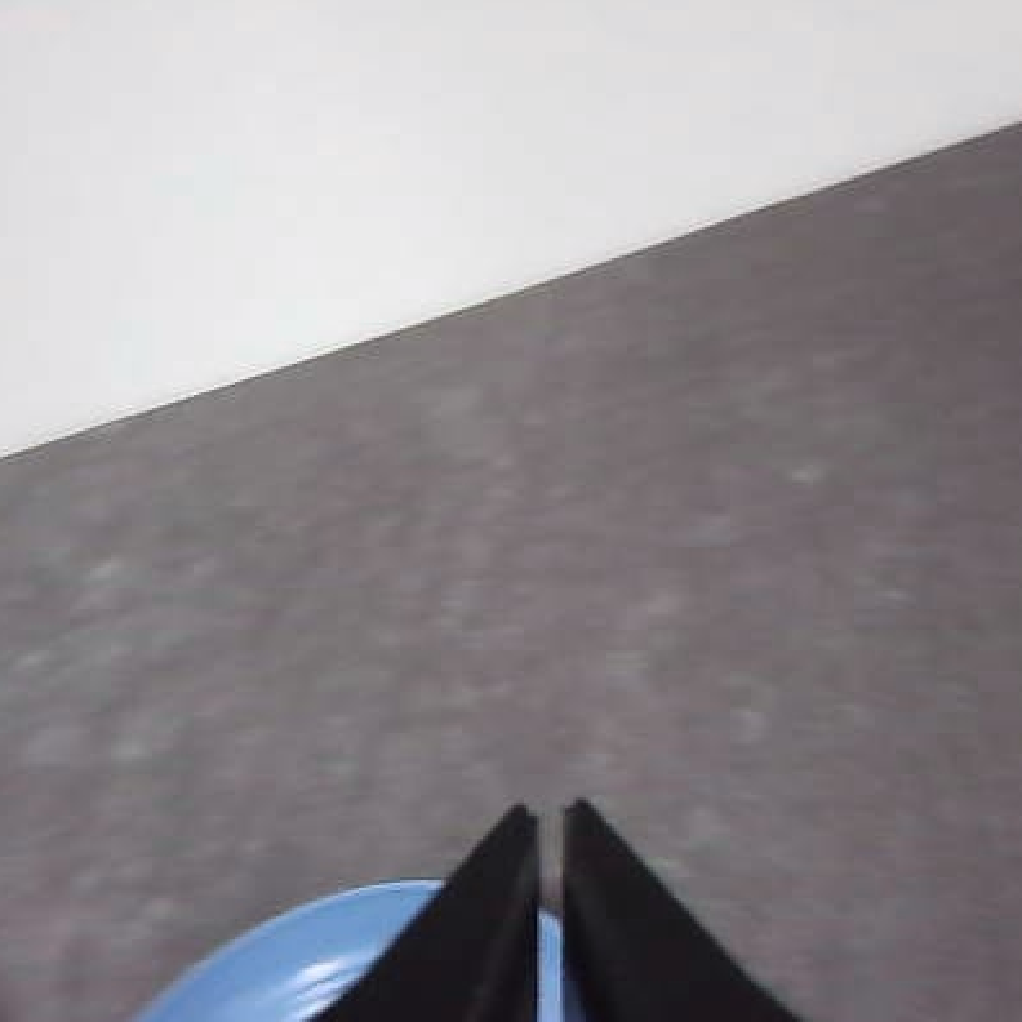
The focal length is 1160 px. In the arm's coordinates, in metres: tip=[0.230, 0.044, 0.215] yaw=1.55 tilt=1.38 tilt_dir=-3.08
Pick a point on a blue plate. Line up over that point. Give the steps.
Blue plate: pixel (256, 992)
Going straight down, the gripper lands: below the image
Offset right in the image ≈ -0.179 m
Offset up in the image ≈ 0.152 m
Image right, in the arm's axes = (cos(yaw), sin(yaw)) = (cos(1.55), sin(1.55)) = (0.021, 1.000)
Image up, in the arm's axes = (-sin(yaw), cos(yaw)) = (-1.000, 0.021)
Move = offset right · image right + offset up · image up = -0.179 · (0.021, 1.000) + 0.152 · (-1.000, 0.021) = (-0.156, -0.176) m
New position = tip + move = (0.230, 0.044) + (-0.156, -0.176) = (0.074, -0.132) m
Distance to move = √((-0.156)² + (-0.176)²) = 0.235 m
Lined up to begin with (within 0.02 m)? 0.235 ≥ 0.02, so no
